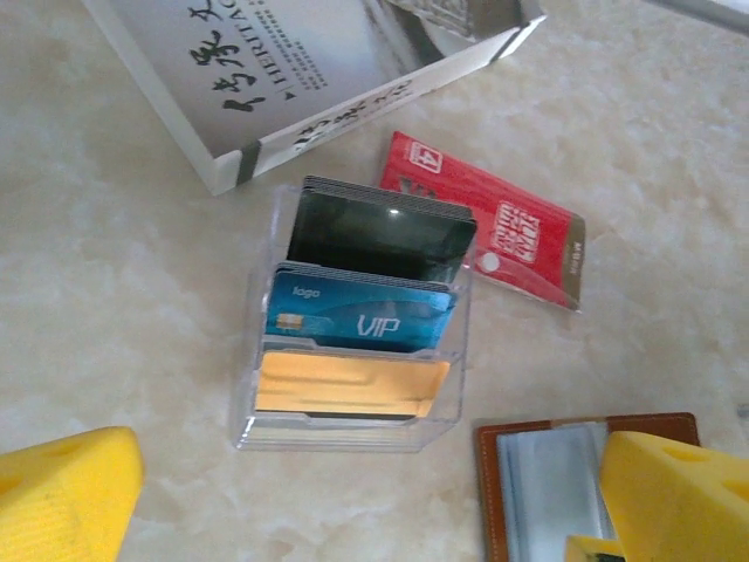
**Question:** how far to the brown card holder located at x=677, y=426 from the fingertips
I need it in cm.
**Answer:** 33.2 cm

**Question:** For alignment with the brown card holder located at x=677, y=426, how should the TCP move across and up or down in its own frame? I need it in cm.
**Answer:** right 22.2 cm; down 16.5 cm

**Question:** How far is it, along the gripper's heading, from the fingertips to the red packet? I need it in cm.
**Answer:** 23.1 cm

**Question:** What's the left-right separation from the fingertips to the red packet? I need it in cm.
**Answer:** right 11.0 cm

